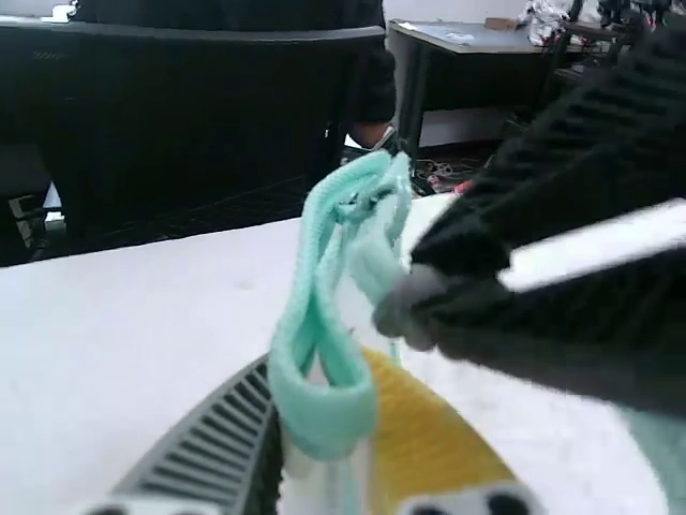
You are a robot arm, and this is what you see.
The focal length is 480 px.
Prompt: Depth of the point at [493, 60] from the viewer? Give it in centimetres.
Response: Around 192.6 centimetres.

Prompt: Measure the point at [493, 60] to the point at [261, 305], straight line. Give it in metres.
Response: Looks like 1.833 metres.

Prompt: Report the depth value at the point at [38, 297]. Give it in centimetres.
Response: 42.8 centimetres.

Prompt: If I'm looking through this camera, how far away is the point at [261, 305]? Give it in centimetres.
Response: The camera is 42.9 centimetres from the point at [261, 305].

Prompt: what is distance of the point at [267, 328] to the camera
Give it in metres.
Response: Its depth is about 0.404 metres.

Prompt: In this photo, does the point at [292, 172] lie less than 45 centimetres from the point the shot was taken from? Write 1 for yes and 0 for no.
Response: 0

